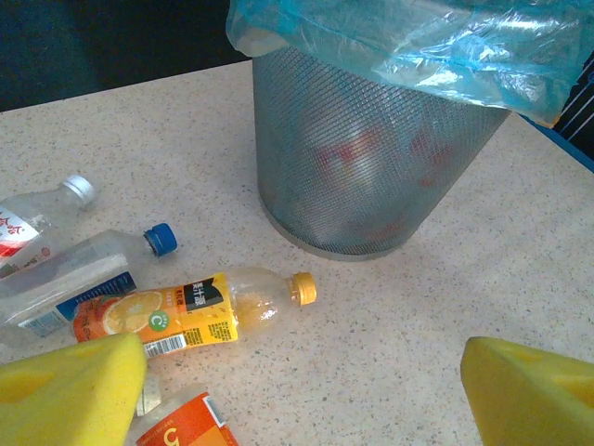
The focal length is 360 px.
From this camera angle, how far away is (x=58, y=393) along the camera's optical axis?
6.3cm

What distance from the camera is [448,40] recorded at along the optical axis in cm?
17.3

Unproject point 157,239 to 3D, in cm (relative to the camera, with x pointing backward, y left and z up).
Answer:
(-35.7, 13.8, -1.7)

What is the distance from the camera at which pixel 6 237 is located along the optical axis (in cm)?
31.5

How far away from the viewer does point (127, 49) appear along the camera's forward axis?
1.662ft

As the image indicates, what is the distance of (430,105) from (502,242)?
31.4 cm

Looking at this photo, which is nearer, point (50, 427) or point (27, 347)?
point (50, 427)

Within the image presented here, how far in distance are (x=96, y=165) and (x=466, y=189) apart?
0.491 meters

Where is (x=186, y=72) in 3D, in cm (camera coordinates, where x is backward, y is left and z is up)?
(-57.6, 17.8, 24.1)

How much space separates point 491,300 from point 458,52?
0.316 metres

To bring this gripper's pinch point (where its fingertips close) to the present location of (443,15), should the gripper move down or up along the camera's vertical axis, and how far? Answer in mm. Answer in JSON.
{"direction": "up", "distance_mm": 131}

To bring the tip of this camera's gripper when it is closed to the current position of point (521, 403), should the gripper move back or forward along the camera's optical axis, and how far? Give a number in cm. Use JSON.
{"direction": "back", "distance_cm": 2.4}

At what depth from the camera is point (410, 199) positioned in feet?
1.015

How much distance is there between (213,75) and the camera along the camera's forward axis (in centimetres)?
58.2

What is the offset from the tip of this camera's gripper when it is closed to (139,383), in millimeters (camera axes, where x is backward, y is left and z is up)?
(1, 42, -7)

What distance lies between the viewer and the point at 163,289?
31.4 cm

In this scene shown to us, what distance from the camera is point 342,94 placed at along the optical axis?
0.733 feet

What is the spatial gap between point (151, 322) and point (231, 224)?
16.0 cm

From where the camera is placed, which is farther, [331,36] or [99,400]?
[331,36]

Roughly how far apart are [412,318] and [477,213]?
190 mm

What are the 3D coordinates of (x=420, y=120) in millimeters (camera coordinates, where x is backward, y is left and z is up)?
(-226, -78, 64)

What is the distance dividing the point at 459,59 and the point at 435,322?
0.283m

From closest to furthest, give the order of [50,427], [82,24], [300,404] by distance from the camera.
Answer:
[50,427] < [300,404] < [82,24]

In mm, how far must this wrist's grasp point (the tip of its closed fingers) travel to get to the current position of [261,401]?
259

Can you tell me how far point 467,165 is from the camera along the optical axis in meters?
0.302

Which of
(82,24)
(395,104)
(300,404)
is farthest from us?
(82,24)

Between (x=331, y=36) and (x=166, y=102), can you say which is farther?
(x=166, y=102)
